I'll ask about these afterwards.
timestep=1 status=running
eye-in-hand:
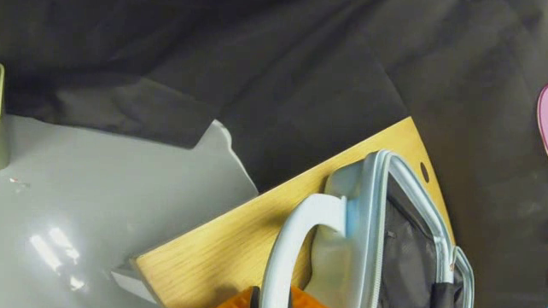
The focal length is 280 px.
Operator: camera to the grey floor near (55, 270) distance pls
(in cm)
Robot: 49.5 centimetres
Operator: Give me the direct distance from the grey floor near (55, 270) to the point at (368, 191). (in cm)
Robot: 79.2 centimetres
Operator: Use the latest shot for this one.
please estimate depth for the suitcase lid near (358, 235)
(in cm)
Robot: 13.9 centimetres
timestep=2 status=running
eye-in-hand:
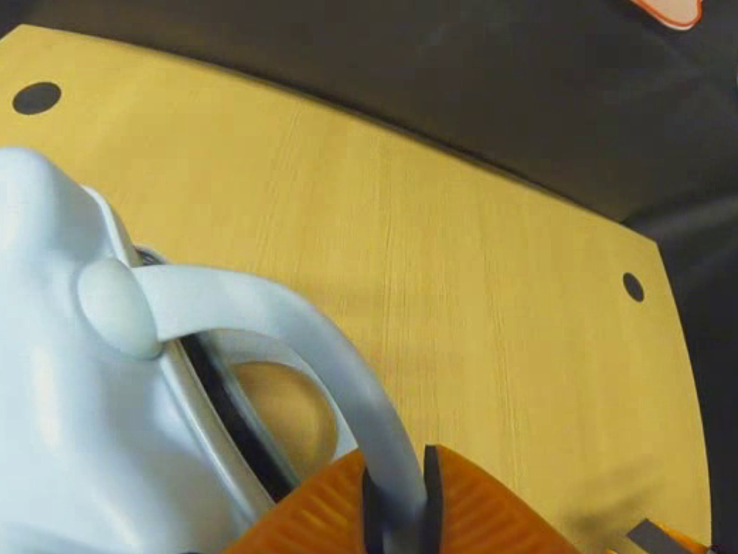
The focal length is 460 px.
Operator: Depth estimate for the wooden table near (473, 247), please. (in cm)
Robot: 51.6 centimetres
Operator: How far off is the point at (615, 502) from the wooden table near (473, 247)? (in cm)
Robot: 39.0 centimetres
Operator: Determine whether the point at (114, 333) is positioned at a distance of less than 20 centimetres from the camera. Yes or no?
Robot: Yes
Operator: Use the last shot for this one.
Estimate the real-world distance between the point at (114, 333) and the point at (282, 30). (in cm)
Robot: 42.9 centimetres
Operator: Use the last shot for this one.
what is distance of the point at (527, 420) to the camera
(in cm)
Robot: 42.1 centimetres
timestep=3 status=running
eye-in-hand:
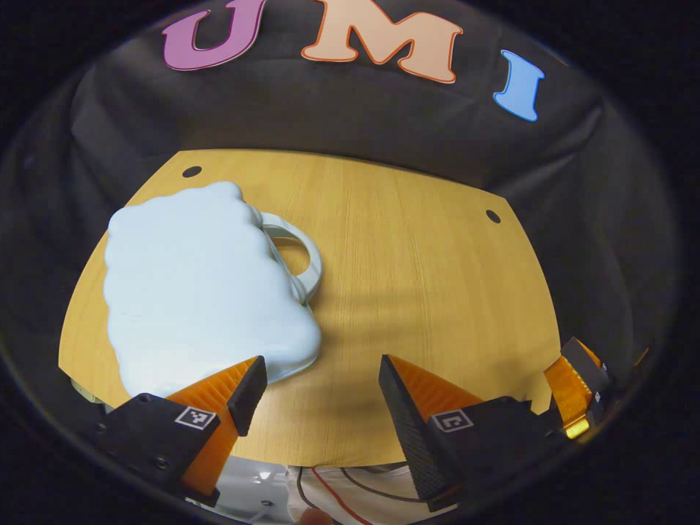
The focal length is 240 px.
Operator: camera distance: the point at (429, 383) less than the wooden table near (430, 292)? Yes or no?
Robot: Yes
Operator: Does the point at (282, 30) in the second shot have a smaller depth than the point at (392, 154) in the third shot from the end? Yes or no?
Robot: No
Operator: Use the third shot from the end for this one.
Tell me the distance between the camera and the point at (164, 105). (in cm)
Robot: 74.8 centimetres
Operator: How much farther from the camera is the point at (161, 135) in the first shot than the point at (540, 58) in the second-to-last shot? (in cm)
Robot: 42.4 centimetres
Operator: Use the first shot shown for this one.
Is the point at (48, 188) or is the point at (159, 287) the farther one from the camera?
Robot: The point at (48, 188)
